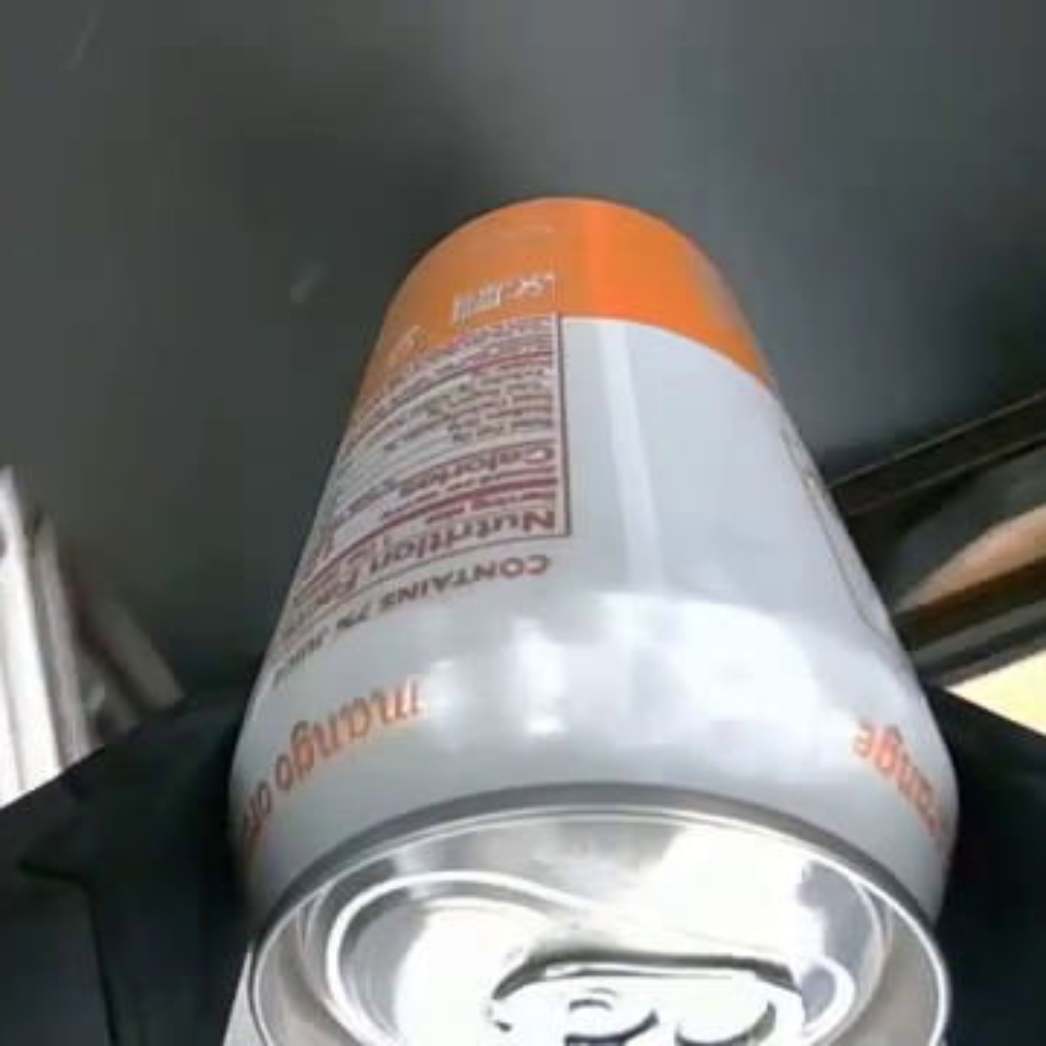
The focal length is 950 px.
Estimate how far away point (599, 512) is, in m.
0.079
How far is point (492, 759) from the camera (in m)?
0.066
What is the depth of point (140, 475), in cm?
26.9
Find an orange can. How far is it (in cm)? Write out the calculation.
Location: (550, 524)
Edges: (280, 621), (887, 621)
Size in the image = 887 − 280 = 607 px
Actual size ≈ 5.4 cm
Distance = focal length × actual size ÷ size in the image = 950 × 5.4 ÷ 607 = 8.5 cm
